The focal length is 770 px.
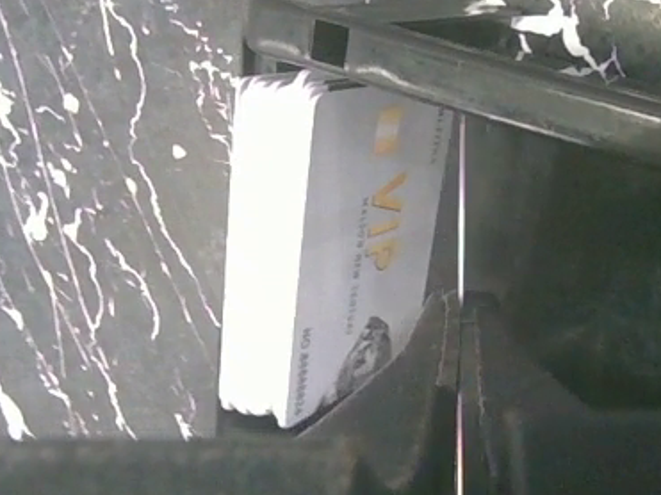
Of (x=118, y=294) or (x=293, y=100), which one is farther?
(x=118, y=294)

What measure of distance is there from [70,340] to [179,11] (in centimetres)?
14.6

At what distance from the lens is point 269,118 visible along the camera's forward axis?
0.558 ft

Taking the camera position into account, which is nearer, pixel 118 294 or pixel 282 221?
pixel 282 221

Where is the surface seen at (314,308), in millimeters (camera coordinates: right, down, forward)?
(-3, 15, 189)

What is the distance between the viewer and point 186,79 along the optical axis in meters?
0.254

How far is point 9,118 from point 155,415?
0.403 feet

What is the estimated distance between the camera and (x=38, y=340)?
0.339 meters

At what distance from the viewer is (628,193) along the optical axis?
18.6 centimetres

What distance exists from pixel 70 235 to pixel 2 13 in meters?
0.082

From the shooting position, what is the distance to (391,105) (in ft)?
0.598

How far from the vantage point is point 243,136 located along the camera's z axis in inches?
6.89

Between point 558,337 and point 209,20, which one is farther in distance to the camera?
point 209,20

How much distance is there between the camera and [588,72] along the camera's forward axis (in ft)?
0.600

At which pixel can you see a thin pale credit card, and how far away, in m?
[460,194], 0.211 m

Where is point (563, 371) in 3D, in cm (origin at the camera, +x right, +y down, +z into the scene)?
(6.6, 3.5, 21.2)

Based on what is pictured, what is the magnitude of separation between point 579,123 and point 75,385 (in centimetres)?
27.1

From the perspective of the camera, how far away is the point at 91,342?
1.053 ft
